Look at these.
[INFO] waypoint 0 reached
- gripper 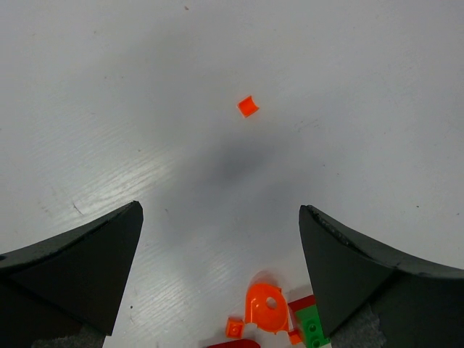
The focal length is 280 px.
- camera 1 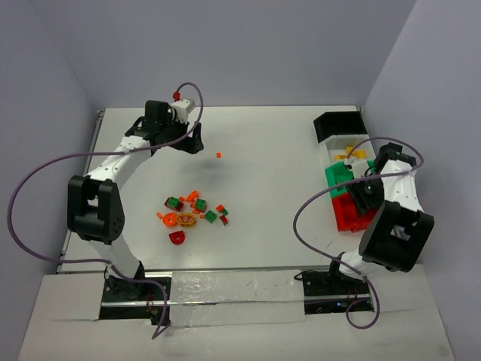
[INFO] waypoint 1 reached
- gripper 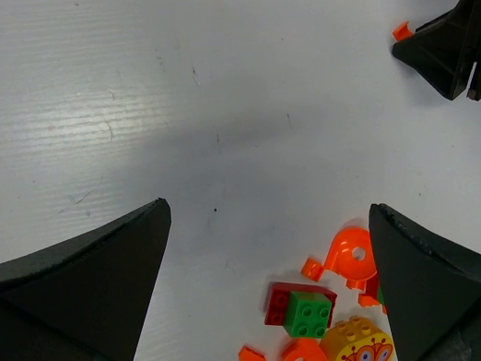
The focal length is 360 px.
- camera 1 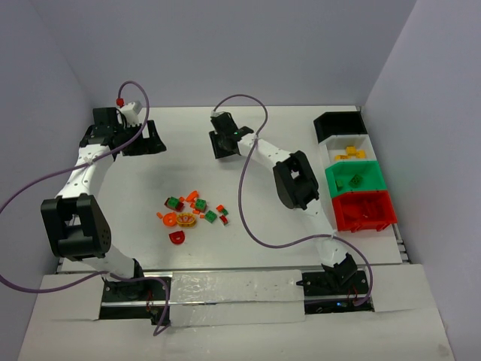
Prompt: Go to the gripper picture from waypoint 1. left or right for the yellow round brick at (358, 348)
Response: right

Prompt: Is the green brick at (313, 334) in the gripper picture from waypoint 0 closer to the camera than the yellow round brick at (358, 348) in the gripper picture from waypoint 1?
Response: yes

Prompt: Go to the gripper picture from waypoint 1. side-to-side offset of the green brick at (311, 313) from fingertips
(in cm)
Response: right 3.0cm

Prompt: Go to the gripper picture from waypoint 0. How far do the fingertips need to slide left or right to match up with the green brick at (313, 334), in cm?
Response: right 8.6cm

